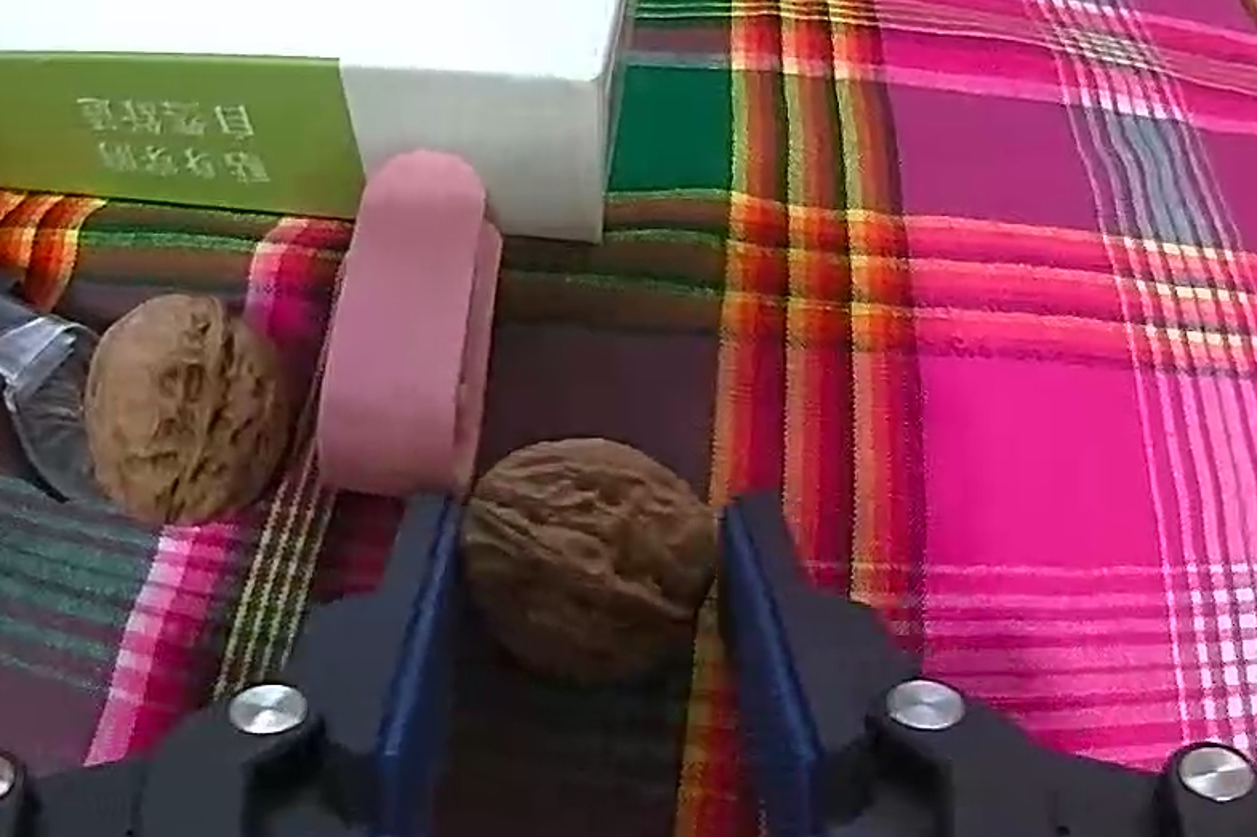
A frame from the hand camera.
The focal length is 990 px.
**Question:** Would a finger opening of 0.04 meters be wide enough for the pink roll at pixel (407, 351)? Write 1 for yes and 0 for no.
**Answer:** 1

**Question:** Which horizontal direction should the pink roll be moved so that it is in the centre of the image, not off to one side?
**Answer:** right

